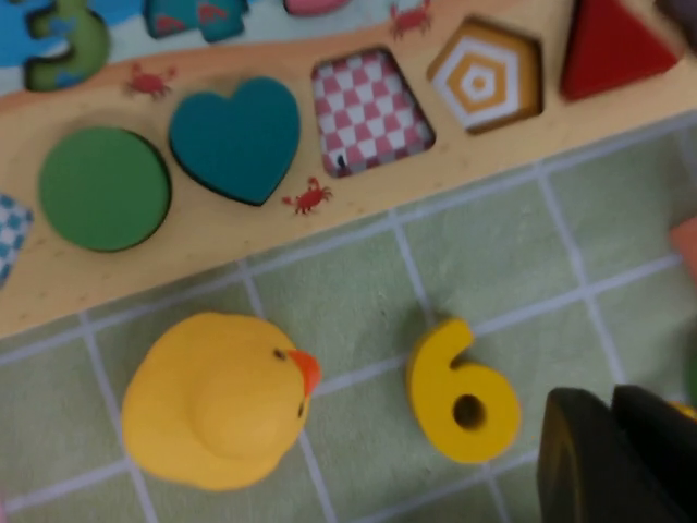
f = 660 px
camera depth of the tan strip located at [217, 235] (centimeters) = 21
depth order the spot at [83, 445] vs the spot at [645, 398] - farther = spot at [83, 445]
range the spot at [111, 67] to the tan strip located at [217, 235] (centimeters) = 6
